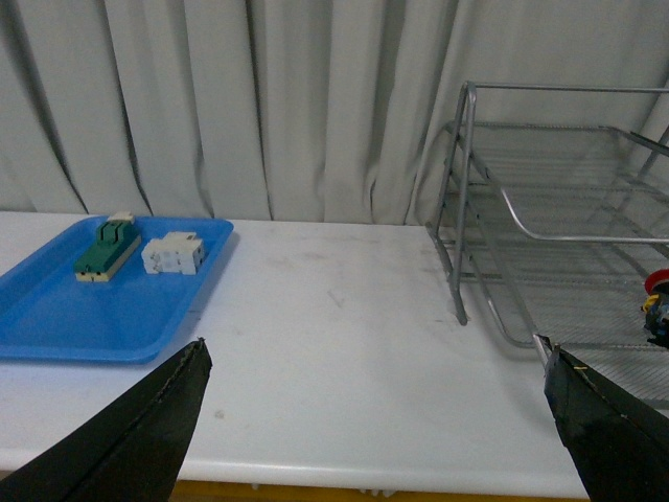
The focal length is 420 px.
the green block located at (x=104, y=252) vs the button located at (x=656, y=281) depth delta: 0.189 m.
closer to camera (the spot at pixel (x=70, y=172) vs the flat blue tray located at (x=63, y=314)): The flat blue tray located at (x=63, y=314).
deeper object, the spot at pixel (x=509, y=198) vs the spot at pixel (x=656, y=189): The spot at pixel (x=656, y=189).
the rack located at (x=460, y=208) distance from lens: 0.541 m.
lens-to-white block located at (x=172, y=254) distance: 0.576 m.
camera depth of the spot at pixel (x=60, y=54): 0.591 m.
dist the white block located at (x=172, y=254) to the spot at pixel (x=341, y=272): 0.239 m.
